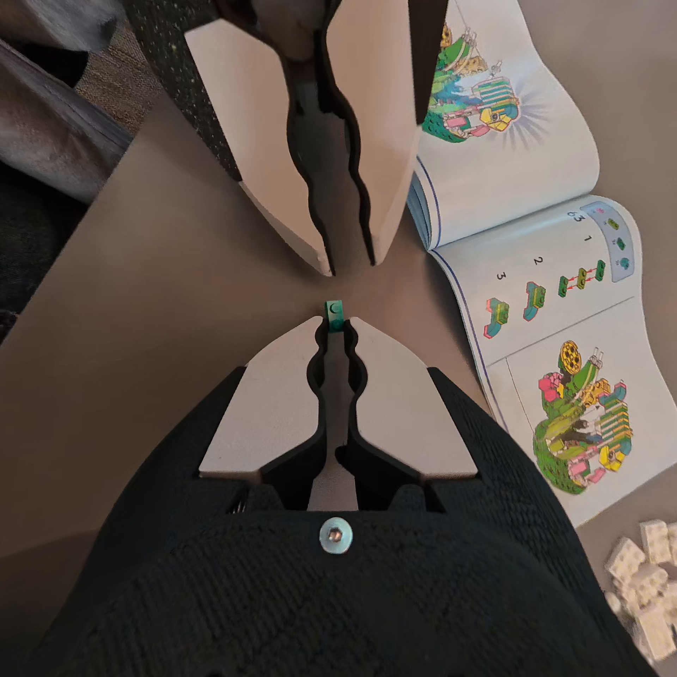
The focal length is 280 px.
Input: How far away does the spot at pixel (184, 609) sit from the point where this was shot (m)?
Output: 0.042 m.
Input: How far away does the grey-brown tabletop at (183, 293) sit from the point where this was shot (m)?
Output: 0.150 m.
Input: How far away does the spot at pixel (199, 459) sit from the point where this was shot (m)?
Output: 0.067 m.
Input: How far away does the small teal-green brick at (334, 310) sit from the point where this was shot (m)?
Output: 0.140 m.
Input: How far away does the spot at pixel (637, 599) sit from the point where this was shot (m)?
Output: 0.177 m.
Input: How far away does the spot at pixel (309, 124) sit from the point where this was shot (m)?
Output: 0.166 m.
